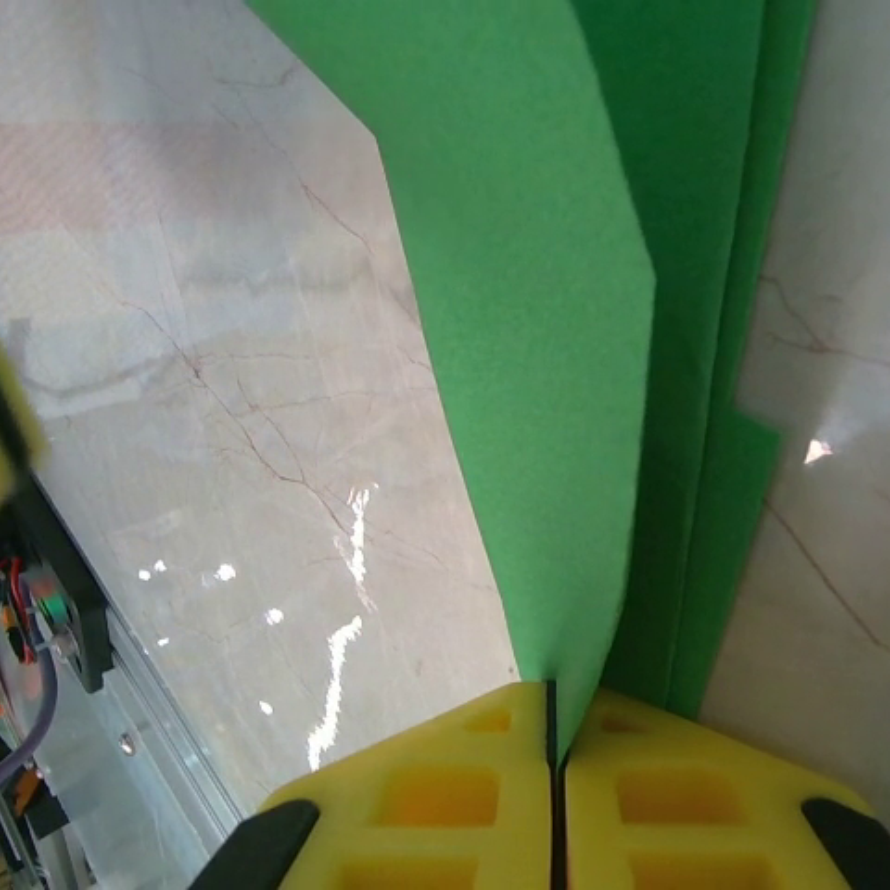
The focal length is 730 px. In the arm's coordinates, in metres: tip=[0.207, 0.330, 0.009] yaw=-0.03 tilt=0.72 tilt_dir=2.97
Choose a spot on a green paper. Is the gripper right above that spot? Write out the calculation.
Green paper: pixel (475, 93)
Going straight down, the gripper lands at: (572, 711)
Gap right in the picture: about -0.008 m
Gap up in the picture: about 0.073 m
Picture right, in the arm's axes = (cos(yaw), sin(yaw)) = (cos(-0.03), sin(-0.03)) = (1.000, -0.030)
Picture up, in the arm's axes = (-sin(yaw), cos(yaw)) = (0.030, 1.000)
Move = gap right * picture right + gap up * picture up = -0.008 * (1.000, -0.030) + 0.073 * (0.030, 1.000) = (-0.006, 0.073) m
Target = tip + move = (0.207, 0.330) + (-0.006, 0.073) = (0.201, 0.403) m
Length of the move = sqrt((-0.006)^2 + 0.073^2) = 0.073 m
Lined up (within 0.02 m)? 0.073 >= 0.02, so no
